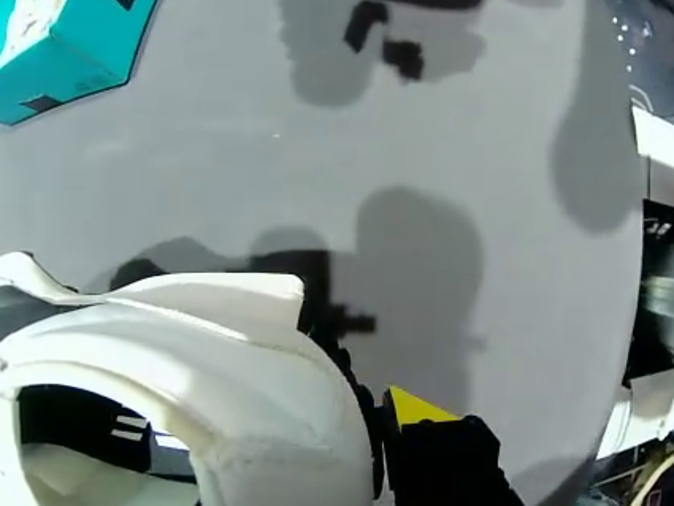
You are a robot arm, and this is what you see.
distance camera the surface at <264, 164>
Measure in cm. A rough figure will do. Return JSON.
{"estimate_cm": 30}
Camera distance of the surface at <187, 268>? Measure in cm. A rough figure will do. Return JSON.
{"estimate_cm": 30}
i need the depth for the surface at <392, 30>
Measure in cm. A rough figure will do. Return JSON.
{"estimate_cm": 28}
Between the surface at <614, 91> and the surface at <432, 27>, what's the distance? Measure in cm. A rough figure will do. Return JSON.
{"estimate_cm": 24}
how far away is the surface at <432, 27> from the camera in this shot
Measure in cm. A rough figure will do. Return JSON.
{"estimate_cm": 28}
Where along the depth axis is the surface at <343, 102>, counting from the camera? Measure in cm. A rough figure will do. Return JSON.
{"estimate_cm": 29}
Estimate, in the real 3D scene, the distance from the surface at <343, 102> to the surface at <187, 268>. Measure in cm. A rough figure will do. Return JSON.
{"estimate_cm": 21}
